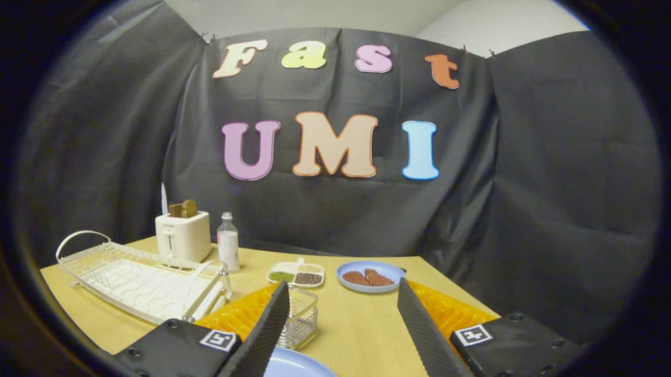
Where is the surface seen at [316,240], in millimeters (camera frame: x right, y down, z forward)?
(-90, 279, 999)

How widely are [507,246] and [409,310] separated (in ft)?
3.206

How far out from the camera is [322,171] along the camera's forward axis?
100.4 centimetres

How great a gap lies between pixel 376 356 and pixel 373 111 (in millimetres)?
1066

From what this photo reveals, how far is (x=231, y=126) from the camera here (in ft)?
3.335

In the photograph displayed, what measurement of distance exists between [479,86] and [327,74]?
84.8 centimetres

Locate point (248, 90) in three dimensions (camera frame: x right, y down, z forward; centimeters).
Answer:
(-48.1, -61.8, 102.7)

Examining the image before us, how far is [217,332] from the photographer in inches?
2.37

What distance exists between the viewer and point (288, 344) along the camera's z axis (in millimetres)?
266

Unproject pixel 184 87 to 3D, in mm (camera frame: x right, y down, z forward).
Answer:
(-920, -712, 961)

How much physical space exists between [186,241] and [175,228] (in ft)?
0.182

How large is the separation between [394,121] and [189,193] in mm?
1108

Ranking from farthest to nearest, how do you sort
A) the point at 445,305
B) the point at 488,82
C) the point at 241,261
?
the point at 488,82 → the point at 241,261 → the point at 445,305

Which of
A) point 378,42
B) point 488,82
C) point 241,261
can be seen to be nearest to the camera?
point 241,261

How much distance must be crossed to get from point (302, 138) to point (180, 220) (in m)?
0.679

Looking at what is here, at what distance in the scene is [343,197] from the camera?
3.250ft

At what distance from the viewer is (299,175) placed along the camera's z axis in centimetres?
100.7

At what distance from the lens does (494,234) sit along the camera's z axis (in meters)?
0.815

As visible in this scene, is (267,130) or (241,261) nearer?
(241,261)

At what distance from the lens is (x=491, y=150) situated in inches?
34.33

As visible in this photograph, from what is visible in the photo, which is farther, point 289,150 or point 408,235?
point 289,150

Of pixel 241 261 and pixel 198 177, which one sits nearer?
pixel 241 261

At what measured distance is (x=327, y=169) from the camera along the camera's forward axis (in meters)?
1.002
